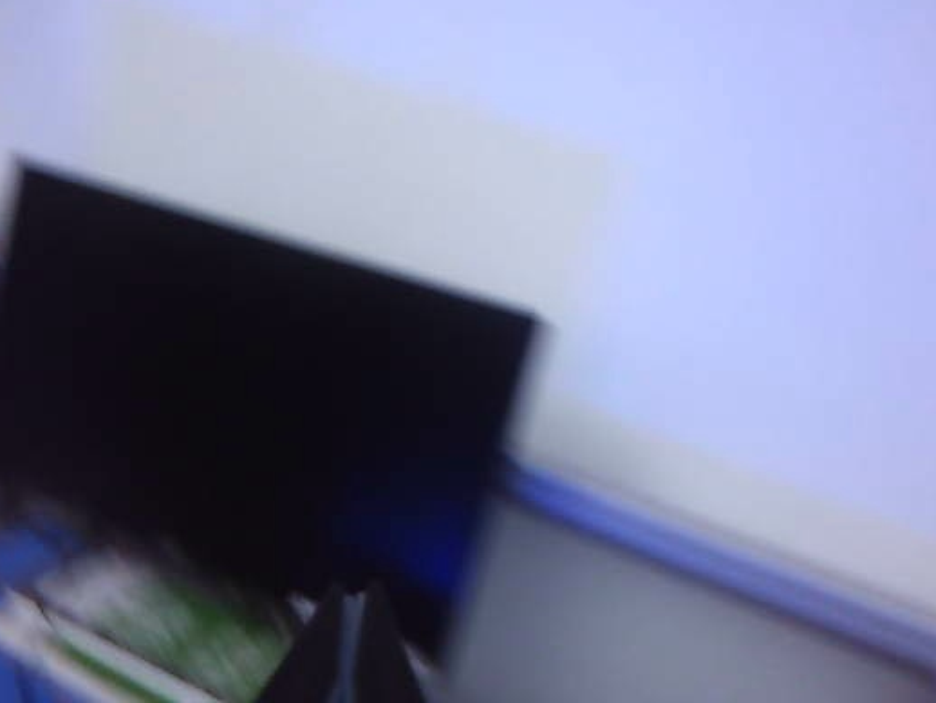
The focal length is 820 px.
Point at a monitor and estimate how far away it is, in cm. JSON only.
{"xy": [248, 398], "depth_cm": 70.4}
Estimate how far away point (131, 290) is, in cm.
73.5
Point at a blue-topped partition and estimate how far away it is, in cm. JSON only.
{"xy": [727, 561], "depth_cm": 66.8}
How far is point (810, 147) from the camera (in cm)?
63.7
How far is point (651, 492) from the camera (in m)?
0.715
